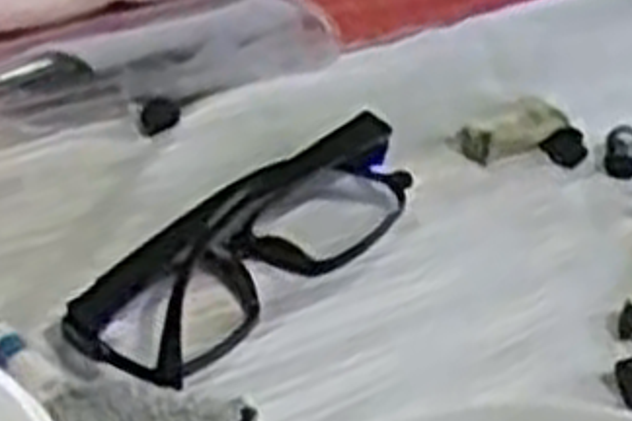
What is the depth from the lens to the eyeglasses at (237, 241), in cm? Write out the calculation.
Opposite edges: (81, 356), (392, 129)
Physical span across the view ≈ 12.2 cm
Span in pixels = √((392 - 81)² + (356 - 129)²) = 385 px
Focal length ≈ 1500 px
Depth = focal length · physical span / span in pixels = 1500 · 12.2 / 385 = 47.5 cm
